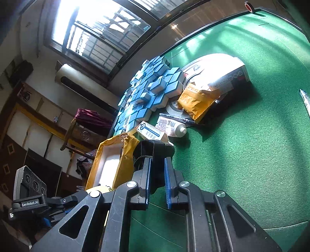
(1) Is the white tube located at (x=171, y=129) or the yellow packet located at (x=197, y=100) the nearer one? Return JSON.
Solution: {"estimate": "yellow packet"}
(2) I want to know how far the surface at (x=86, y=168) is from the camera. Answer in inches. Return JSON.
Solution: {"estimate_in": 53.4}
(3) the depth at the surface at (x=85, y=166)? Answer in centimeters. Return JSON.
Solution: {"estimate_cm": 133.9}
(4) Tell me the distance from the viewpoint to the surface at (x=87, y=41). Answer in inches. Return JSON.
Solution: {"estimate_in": 47.9}
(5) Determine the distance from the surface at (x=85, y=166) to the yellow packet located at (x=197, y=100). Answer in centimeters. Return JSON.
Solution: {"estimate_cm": 161.5}
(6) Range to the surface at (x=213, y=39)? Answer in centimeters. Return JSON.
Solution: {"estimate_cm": 28.0}
